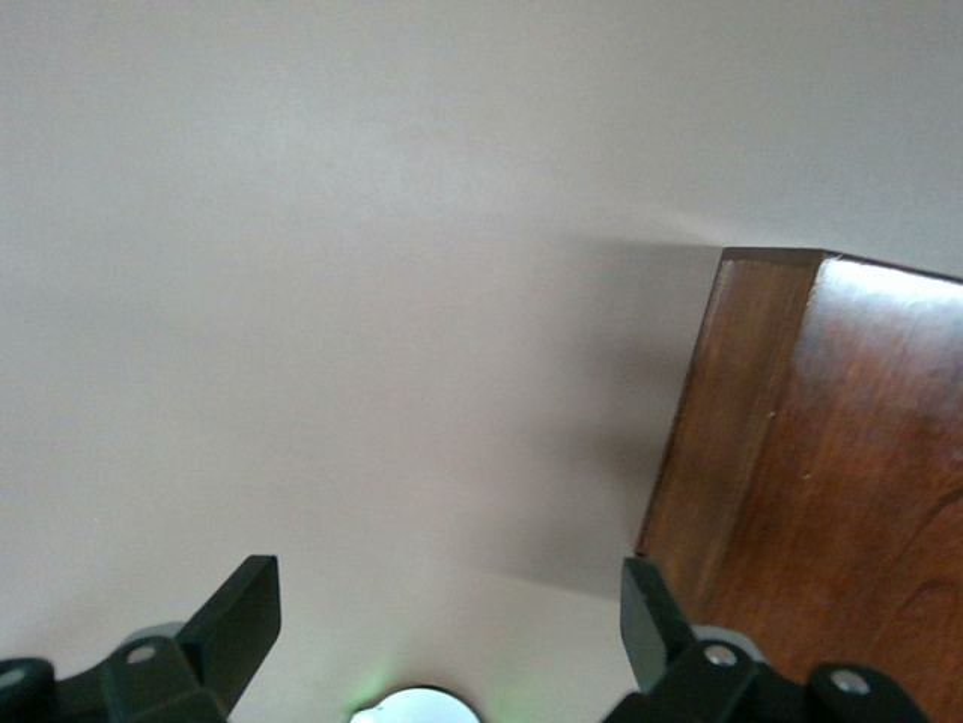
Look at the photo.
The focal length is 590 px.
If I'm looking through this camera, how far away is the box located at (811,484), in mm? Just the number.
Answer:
405
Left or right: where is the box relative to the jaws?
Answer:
right
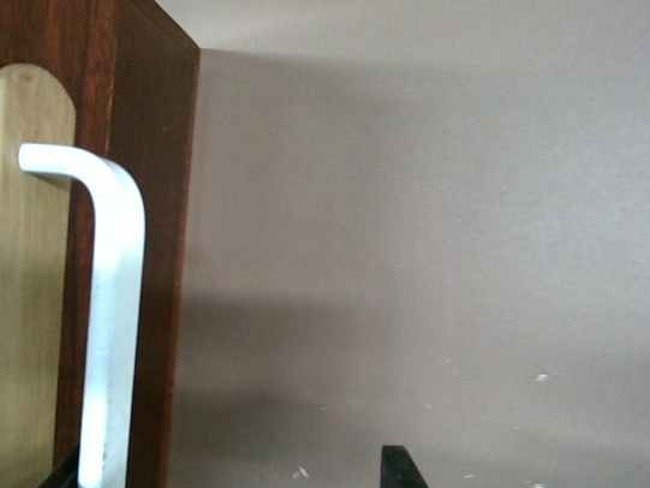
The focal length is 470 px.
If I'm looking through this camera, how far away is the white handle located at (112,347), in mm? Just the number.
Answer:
118
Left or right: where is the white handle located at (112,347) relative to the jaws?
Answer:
left
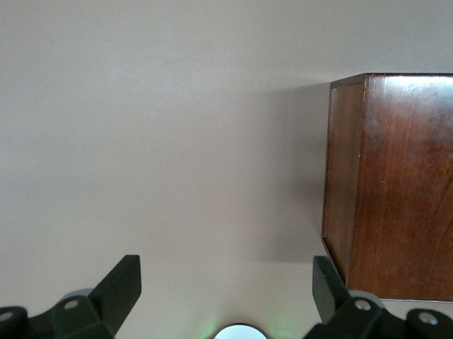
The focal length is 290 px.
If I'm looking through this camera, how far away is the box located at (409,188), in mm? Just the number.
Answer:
420
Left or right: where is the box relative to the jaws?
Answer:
right
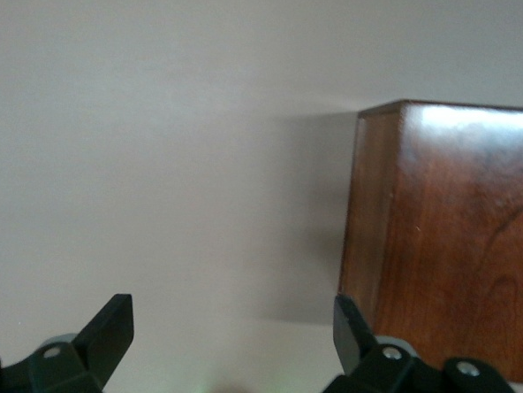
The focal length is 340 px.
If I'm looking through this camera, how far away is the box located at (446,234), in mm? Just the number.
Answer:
413
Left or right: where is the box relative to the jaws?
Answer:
right
